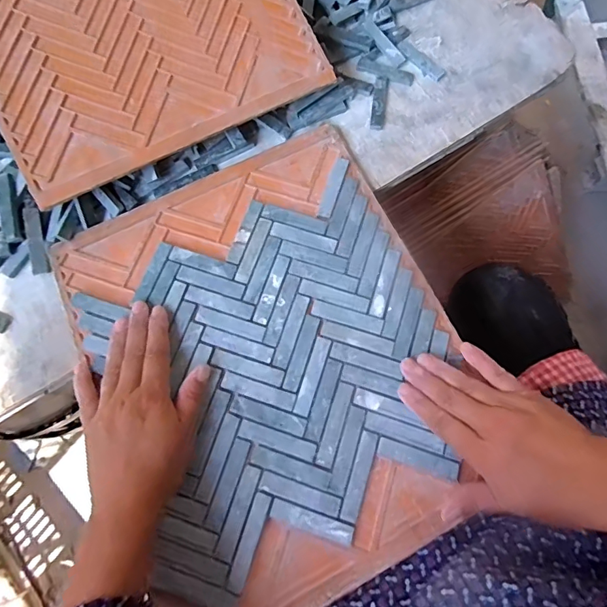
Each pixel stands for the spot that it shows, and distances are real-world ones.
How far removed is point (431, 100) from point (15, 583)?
95.0 centimetres

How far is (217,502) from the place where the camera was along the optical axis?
406mm

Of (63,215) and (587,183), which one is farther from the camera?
(587,183)

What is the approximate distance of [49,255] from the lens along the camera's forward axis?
0.45 metres

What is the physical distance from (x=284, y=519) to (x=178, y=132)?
1.138 feet

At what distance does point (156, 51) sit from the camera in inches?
16.31

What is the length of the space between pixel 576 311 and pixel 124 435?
0.82 m

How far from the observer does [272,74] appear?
0.43 meters

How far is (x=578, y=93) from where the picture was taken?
2.937ft

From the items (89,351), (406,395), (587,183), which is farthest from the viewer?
(587,183)

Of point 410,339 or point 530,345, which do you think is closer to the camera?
point 410,339

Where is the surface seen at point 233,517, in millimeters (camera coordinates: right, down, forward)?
(-52, 161, 402)

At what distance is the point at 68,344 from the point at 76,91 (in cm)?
23.0

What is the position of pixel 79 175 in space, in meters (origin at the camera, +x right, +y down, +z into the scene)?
(-0.200, -0.118, 0.414)

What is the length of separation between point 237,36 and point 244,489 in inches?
16.03

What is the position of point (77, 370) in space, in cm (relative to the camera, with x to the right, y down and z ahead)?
(-19.1, 5.1, 42.5)

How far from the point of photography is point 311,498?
0.40 metres

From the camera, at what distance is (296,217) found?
0.44 metres

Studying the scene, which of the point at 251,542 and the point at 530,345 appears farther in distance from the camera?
the point at 530,345

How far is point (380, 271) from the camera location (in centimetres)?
42.1

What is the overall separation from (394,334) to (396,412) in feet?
0.21

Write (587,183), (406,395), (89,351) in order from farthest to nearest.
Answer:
(587,183)
(89,351)
(406,395)

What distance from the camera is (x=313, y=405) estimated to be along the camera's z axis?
40.9 centimetres
